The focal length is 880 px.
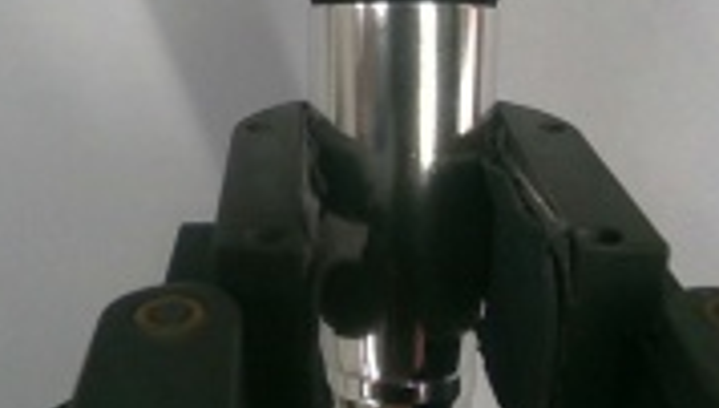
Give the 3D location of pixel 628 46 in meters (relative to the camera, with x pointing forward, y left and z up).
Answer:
(0.164, -0.050, 0.029)

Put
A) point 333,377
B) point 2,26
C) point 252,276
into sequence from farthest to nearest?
point 2,26 → point 333,377 → point 252,276

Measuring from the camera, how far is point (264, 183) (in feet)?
0.275

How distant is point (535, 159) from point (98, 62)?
0.093 meters

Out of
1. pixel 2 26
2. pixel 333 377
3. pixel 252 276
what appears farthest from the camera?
pixel 2 26

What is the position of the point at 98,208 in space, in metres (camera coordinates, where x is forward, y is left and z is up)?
(0.153, 0.046, -0.001)

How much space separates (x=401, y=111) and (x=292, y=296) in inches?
0.99

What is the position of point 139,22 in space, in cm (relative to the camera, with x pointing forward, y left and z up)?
(15.5, 4.0, 3.3)

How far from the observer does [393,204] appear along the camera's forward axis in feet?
0.295

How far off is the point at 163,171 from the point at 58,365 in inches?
1.49

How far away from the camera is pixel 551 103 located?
0.162m

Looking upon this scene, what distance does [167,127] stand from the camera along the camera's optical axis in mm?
155

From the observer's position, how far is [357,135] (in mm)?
91

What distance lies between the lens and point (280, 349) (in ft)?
0.243

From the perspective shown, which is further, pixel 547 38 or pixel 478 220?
pixel 547 38

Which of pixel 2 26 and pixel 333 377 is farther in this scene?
pixel 2 26

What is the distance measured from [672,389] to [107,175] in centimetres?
10.9

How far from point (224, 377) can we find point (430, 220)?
0.034 m

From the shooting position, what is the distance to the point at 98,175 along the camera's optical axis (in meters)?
0.153

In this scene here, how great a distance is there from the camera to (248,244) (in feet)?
0.241

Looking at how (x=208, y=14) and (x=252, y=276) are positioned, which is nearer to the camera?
(x=252, y=276)

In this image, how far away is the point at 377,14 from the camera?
0.282 ft

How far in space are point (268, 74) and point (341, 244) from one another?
72 mm
